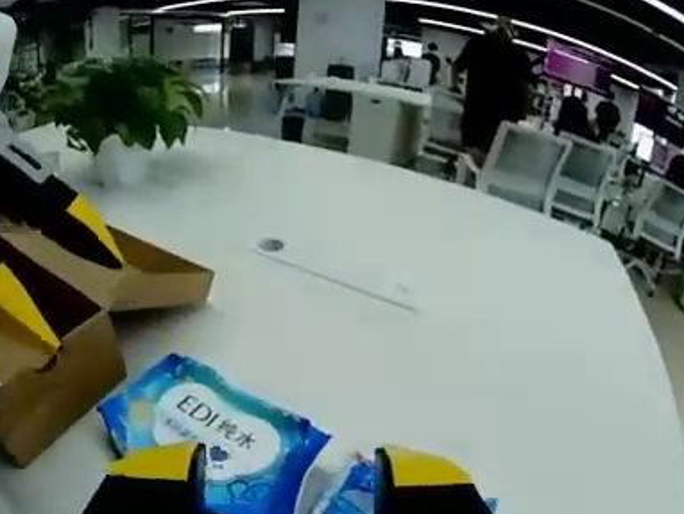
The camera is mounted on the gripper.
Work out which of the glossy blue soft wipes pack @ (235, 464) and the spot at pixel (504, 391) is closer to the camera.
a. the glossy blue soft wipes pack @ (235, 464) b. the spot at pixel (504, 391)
a

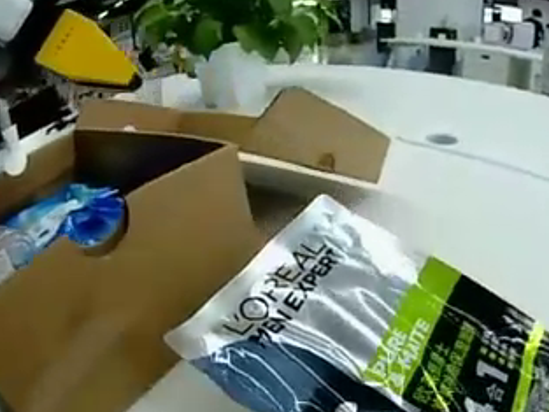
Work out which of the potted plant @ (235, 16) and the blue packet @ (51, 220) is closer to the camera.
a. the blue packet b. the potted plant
a

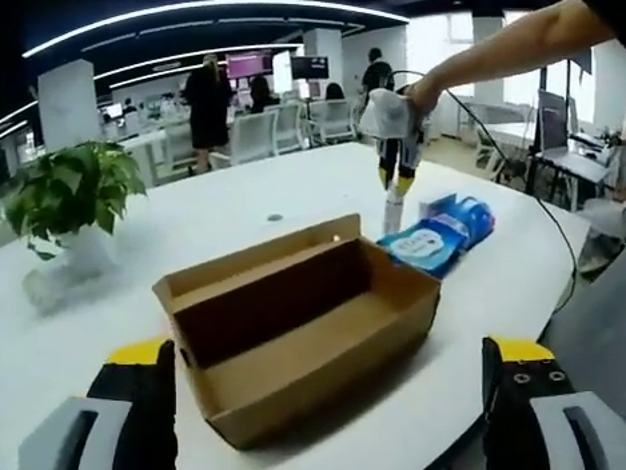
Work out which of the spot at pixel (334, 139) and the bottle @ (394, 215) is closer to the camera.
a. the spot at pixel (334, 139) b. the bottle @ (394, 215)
b

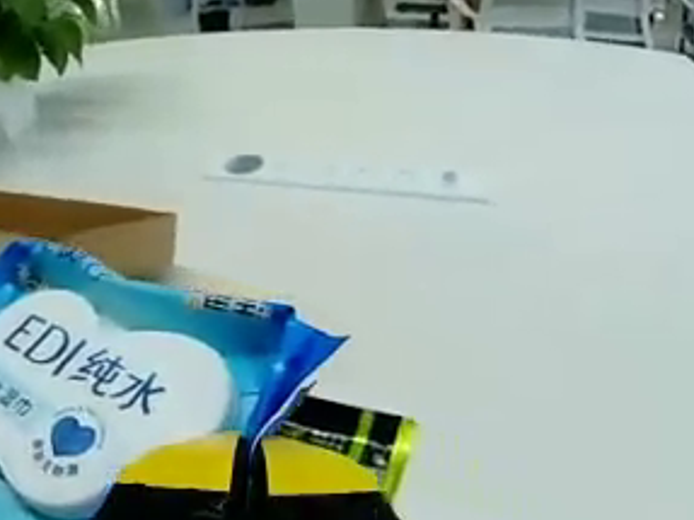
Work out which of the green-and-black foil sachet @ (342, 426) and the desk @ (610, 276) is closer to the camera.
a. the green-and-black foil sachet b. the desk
a

